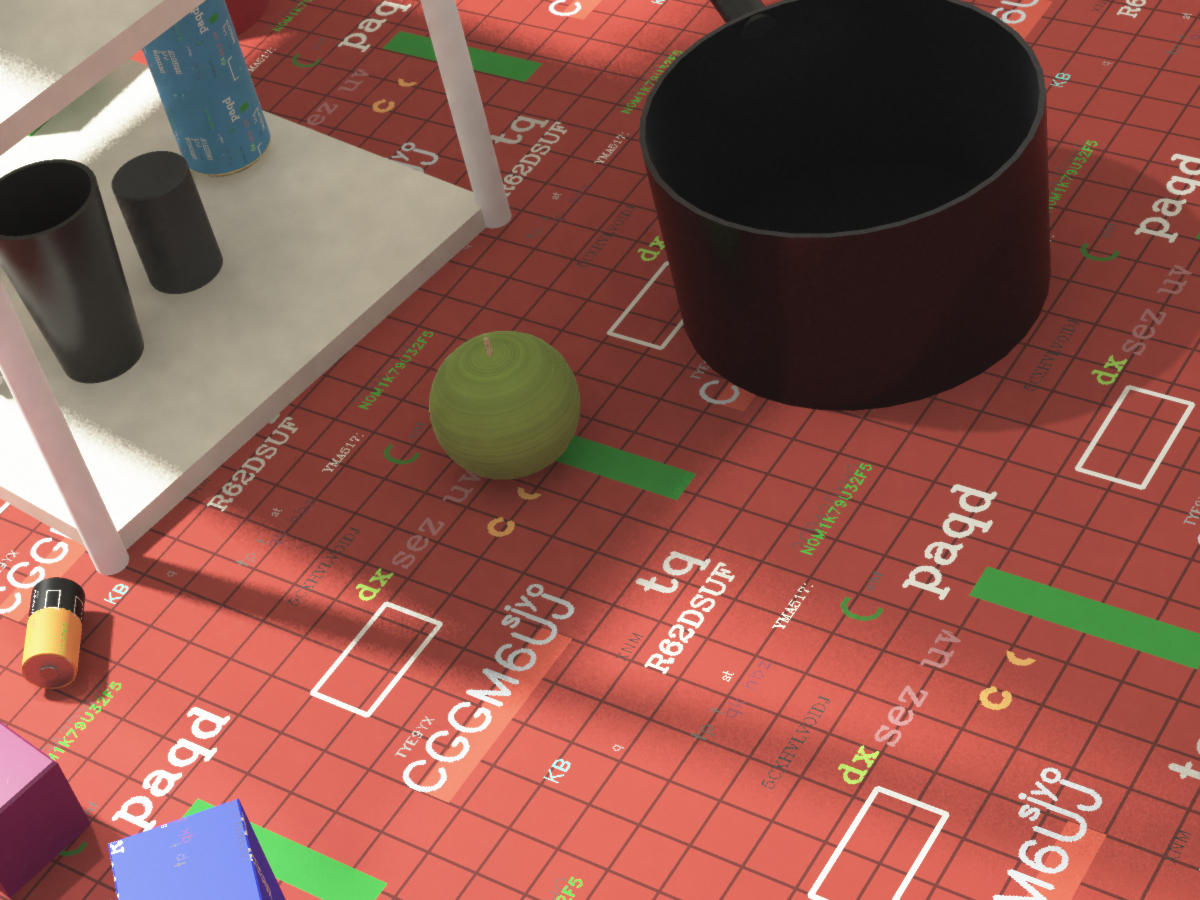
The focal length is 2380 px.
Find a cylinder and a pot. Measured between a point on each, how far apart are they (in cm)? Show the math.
Cylinder: at (167, 222), depth ~ 128.8 cm
Pot: at (852, 160), depth ~ 131.1 cm
Offset across the image ~ 37.5 cm
Depth offset = 131.1 - 128.8 = 2.3 cm
Distance = sqrt(offset across the image**2 + depth offset**2) = sqrt(37.5**2 + 2.3**2) = 37.6 cm
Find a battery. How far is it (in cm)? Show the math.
Location: (53, 633)
Edge pixels: (47, 688), (60, 577)
Size in pixels = sqrt((60 - 47)**2 + (688 - 577)**2) = 112 px
Real size ~ 5.6 cm
Distance from the camera = focal length * real size / size in pixels = 2380 * 5.6 / 112 = 119.0 cm
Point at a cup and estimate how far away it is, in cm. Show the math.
Location: (68, 268)
Edge pixels: (31, 163), (95, 382)
Size in pixels = sqrt((95 - 31)**2 + (382 - 163)**2) = 228 px
Real size ~ 12.1 cm
Distance from the camera = focal length * real size / size in pixels = 2380 * 12.1 / 228 = 126.3 cm
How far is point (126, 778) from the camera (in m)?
1.097
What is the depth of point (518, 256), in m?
1.316
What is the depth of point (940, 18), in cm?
122.8
